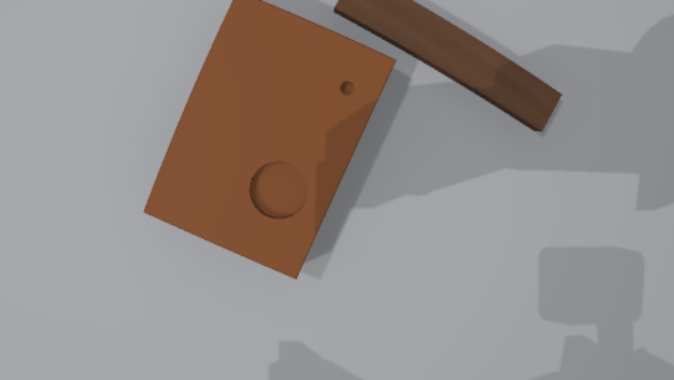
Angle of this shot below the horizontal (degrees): 83 degrees
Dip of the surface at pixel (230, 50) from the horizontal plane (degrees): 0 degrees
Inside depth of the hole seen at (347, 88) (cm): 0.3 cm
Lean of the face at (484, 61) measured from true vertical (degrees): 90 degrees
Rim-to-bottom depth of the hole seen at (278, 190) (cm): 0.4 cm
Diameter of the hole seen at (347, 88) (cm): 0.5 cm
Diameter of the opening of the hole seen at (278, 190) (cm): 1.9 cm
